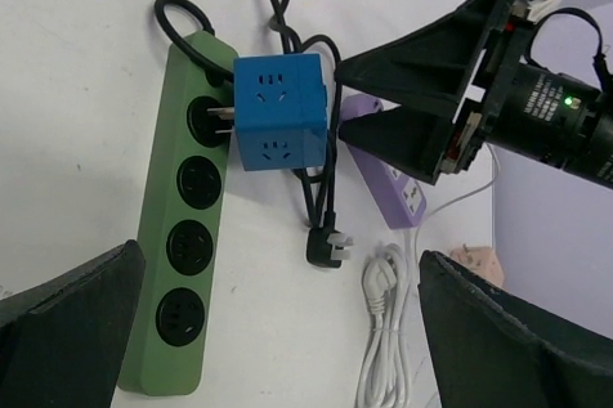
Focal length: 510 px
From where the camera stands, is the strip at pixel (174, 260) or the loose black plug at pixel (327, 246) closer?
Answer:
the strip
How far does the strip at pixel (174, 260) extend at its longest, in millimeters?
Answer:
218 millimeters or so.
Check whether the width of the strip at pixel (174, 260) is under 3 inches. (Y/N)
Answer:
Y.
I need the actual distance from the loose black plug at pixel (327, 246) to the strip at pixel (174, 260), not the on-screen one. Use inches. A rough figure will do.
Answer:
Close to 7 inches.
